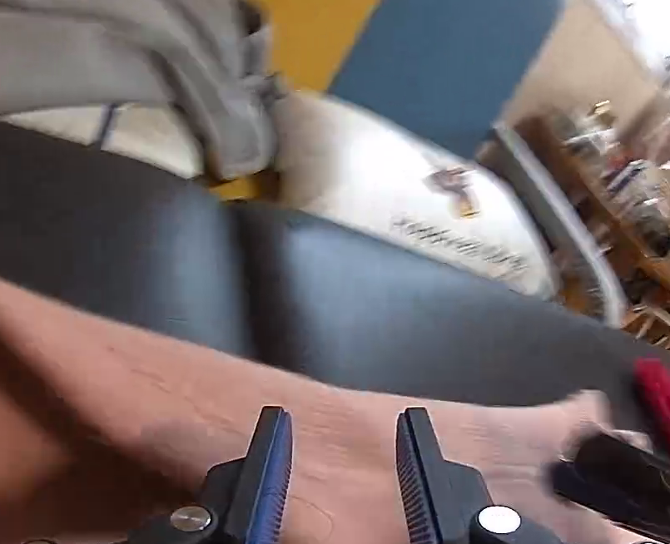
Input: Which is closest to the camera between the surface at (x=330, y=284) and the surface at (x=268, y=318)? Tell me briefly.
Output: Should be the surface at (x=268, y=318).
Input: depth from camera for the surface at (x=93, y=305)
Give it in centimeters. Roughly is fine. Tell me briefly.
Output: Close to 14 cm.
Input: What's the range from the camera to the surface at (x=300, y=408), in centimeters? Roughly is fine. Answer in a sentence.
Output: It's 15 cm away.
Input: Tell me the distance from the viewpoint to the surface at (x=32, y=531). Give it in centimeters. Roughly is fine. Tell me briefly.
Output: Depth: 9 cm.
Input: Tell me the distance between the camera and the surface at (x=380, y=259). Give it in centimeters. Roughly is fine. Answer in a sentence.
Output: It's roughly 24 cm from the lens.
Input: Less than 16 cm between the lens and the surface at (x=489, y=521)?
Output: yes
